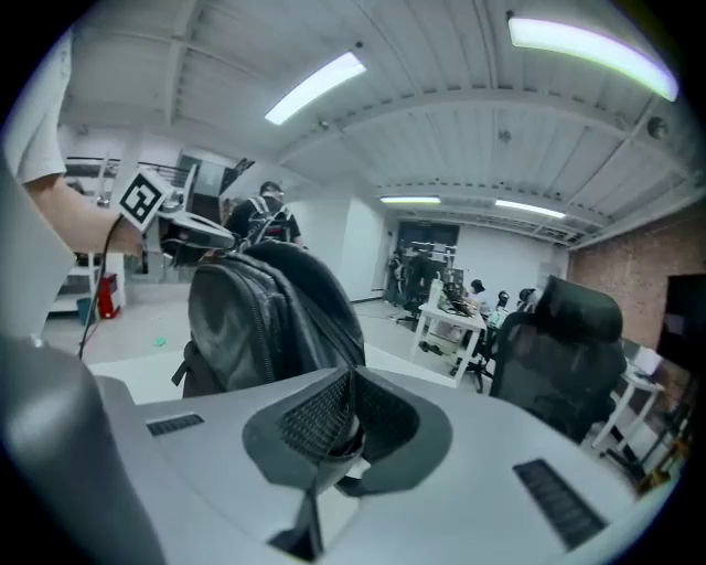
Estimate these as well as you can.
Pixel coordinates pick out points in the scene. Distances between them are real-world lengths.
The vector from the spot at pixel <409, 347> to the spot at pixel <357, 182> has a length of 3.27 m.
Of the spot at pixel <367, 300> and the spot at pixel <377, 147>, the one in front from the camera's view is the spot at pixel <377, 147>.
Of the spot at pixel <403, 155> and the spot at pixel <349, 210>, the lower depth value goes to the spot at pixel <403, 155>.
The vector from the spot at pixel <377, 147> to the spot at pixel <403, 155> has a length of 0.42 m.
The camera sees the spot at pixel <409, 347> at a depth of 2.31 m.
Looking through the camera, the spot at pixel <357, 182> is about 3.17 m away.
Seen from the camera, the spot at pixel <349, 254> lies at a depth of 3.45 m.
